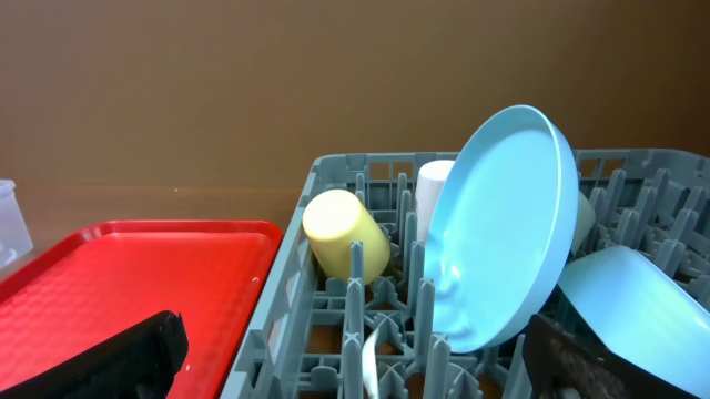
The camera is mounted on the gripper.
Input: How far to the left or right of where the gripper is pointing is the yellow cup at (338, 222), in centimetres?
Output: 1.2 to the left
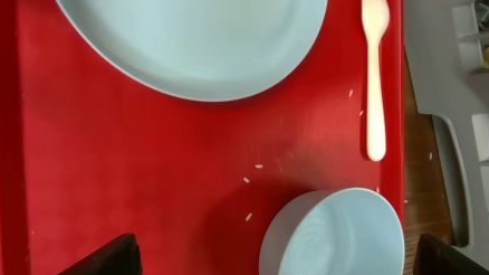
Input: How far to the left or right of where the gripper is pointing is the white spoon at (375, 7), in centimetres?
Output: 8.3 to the right
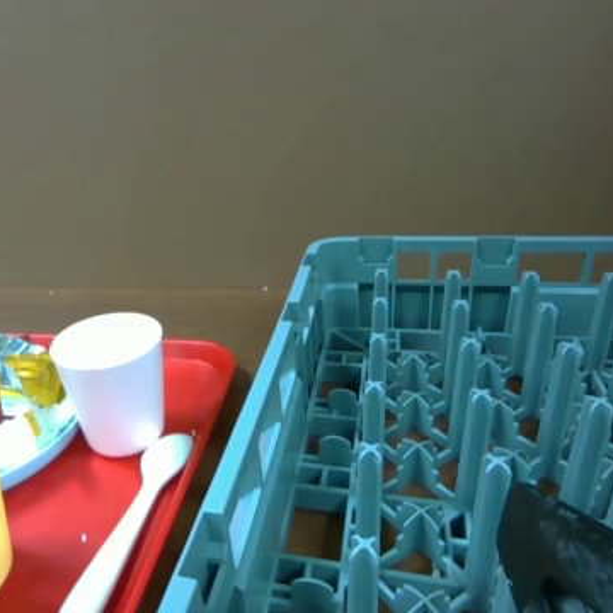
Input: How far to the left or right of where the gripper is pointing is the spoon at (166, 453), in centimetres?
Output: 4.8 to the left
